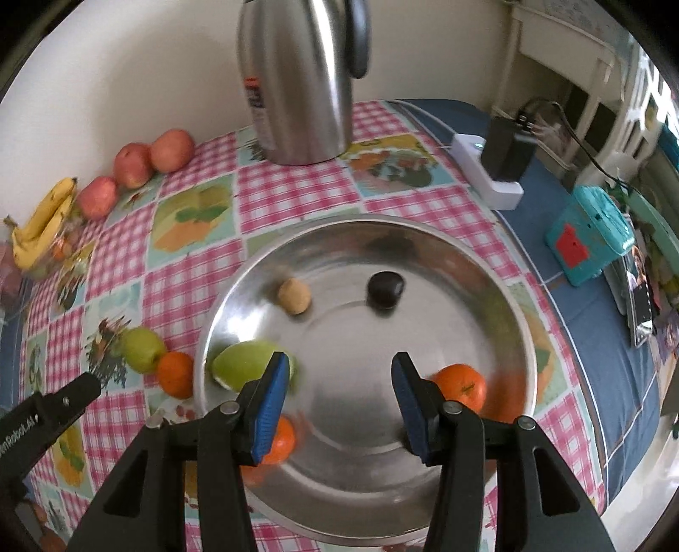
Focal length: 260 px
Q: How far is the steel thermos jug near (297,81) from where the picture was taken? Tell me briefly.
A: Estimated at 19.4 centimeters.
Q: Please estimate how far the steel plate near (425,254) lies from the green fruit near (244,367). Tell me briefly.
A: Estimated: 15.8 centimeters.
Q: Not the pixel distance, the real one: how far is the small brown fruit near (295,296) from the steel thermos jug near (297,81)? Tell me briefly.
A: Straight line: 21.3 centimeters.
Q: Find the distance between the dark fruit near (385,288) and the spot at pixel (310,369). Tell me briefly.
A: I'd say 8.0 centimeters.
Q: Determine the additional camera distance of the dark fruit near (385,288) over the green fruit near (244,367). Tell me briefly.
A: Looks like 3.7 centimeters.
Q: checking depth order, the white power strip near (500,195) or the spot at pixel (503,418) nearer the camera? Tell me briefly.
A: The closer one is the spot at pixel (503,418).
